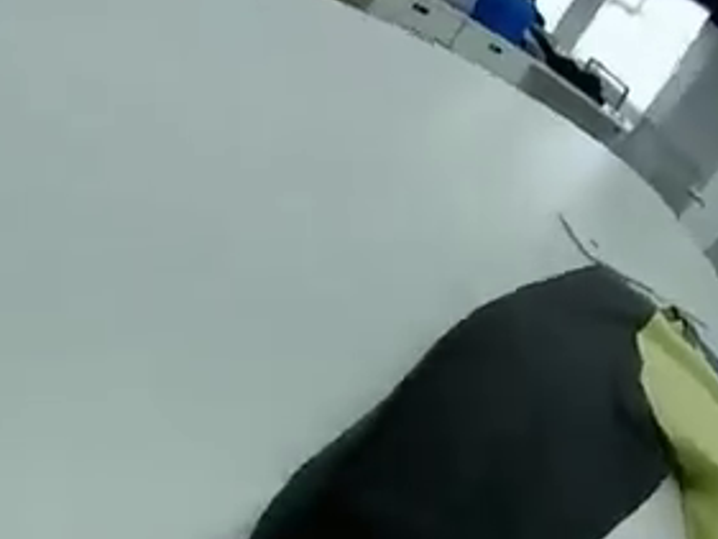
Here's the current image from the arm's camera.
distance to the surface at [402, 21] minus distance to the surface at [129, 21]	177.6 cm
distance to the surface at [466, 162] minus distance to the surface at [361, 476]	29.5 cm
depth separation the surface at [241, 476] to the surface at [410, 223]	16.2 cm
